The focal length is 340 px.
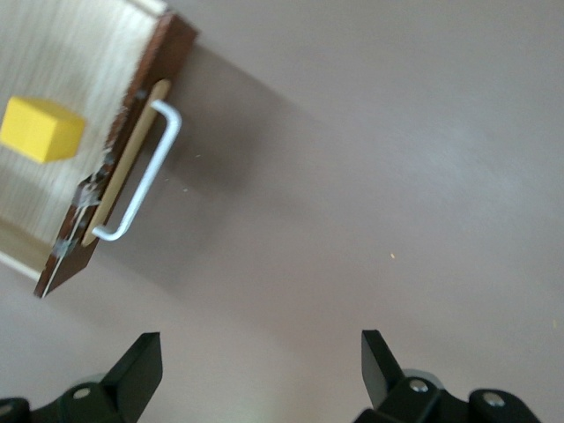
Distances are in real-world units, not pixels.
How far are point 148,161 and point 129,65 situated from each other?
16.8cm

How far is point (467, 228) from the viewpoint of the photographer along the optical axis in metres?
0.463

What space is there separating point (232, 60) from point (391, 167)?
25.8 centimetres

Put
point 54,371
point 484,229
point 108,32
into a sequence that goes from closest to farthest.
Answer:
point 108,32, point 484,229, point 54,371

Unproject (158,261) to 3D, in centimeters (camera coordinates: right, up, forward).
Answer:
(-20.0, -7.7, 54.0)

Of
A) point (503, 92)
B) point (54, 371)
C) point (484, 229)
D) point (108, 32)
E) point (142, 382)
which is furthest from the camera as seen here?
point (54, 371)

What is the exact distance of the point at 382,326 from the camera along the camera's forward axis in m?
0.513

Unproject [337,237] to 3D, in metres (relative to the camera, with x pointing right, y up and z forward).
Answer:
(0.076, -0.035, 0.491)

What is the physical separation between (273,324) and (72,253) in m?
0.303

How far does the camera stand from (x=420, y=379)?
0.106 metres

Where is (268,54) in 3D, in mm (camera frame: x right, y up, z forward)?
(-21, 209, 447)

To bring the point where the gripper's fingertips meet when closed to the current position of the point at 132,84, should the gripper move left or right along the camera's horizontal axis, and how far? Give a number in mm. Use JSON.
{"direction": "left", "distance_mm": 127}

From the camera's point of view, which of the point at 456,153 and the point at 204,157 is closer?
the point at 456,153

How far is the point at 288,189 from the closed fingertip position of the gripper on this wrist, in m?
0.334

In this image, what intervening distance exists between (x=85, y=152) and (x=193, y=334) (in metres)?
0.331

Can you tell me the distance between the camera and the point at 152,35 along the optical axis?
29.3 cm

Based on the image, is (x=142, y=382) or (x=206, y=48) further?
(x=206, y=48)

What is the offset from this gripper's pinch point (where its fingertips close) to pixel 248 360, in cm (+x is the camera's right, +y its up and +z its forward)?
(-4.9, -18.4, 39.6)

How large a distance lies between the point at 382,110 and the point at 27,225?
472mm

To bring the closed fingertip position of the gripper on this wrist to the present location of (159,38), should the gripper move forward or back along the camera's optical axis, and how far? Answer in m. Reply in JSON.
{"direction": "forward", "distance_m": 0.130}

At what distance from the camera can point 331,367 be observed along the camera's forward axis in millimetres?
542

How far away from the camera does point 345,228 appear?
1.596ft

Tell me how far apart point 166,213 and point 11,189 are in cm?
18.9

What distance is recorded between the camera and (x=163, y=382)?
0.596 m

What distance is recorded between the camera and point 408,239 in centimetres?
47.7

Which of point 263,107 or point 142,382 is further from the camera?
point 263,107

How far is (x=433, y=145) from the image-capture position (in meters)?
0.445
